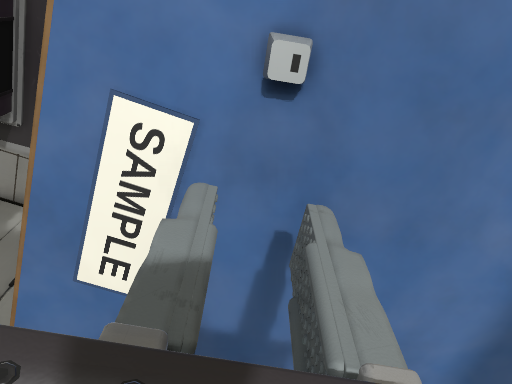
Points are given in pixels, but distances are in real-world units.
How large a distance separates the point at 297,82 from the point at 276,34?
0.067 ft

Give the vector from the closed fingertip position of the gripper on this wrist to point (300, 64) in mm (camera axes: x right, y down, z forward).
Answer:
(18, -63, 3)

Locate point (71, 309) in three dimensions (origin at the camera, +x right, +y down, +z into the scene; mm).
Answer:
(-105, 67, 228)

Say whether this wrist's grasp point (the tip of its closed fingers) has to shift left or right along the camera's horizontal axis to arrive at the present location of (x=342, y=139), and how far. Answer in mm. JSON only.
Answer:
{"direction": "right", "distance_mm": 39}

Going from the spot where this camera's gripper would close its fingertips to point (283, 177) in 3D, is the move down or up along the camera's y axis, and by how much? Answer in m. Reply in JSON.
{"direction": "up", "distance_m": 0.020}

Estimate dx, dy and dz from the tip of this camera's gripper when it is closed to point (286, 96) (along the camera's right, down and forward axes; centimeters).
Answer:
(1.3, -5.4, 2.0)

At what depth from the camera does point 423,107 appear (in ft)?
0.570

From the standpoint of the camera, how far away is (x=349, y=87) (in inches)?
6.71

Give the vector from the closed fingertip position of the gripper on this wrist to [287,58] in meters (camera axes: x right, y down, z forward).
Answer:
(0.012, -0.065, 0.002)

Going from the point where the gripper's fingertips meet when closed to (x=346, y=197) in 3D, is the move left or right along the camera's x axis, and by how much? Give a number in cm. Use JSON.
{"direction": "right", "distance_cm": 4.4}

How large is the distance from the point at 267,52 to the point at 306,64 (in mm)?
17

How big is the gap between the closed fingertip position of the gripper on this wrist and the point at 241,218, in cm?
4.7

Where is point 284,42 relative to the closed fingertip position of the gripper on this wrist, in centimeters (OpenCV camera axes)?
(1.1, -7.0, -0.1)

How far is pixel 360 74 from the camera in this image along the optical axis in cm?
16.8

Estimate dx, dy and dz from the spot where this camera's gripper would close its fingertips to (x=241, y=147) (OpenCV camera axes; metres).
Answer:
(-0.006, -0.033, 0.030)

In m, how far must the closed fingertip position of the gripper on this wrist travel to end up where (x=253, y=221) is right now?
0.047

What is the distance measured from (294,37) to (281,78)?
0.056ft

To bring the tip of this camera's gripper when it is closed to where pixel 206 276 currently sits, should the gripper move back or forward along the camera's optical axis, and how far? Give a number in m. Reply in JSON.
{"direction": "back", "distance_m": 0.053}

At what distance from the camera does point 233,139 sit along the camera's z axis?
0.182m

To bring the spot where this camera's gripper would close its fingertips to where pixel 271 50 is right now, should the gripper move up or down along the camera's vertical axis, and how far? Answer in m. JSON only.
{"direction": "up", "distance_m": 0.067}
